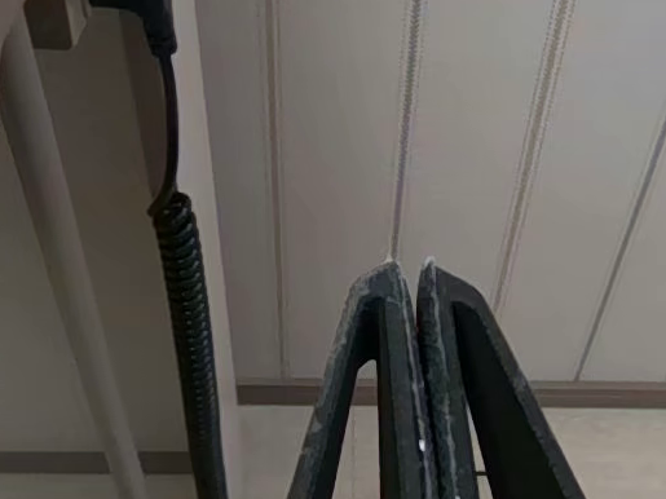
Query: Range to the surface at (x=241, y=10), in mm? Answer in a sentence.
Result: The estimated depth of the surface at (x=241, y=10) from the camera is 718 mm.
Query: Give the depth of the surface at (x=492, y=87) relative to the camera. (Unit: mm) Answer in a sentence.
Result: In camera coordinates, the surface at (x=492, y=87) has a depth of 769 mm.
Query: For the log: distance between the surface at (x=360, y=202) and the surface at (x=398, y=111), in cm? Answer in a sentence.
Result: In the real scene, the surface at (x=360, y=202) and the surface at (x=398, y=111) are separated by 11.6 cm, point to point.
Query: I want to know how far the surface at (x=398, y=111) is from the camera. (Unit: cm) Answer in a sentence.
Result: The camera sees the surface at (x=398, y=111) at a depth of 78.9 cm.
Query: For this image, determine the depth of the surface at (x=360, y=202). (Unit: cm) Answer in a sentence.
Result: The distance from the camera to the surface at (x=360, y=202) is 86.7 cm.
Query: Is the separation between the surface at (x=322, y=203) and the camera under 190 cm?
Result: yes
